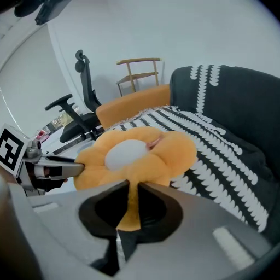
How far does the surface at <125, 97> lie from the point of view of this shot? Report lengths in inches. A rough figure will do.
Somewhere near 19 inches.

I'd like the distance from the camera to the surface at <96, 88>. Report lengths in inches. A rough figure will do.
It's roughly 39 inches from the lens.

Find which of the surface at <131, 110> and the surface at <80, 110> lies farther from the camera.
the surface at <80, 110>

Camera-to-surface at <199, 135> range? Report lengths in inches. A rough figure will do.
Roughly 11 inches.

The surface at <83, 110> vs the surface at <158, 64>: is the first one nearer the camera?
no

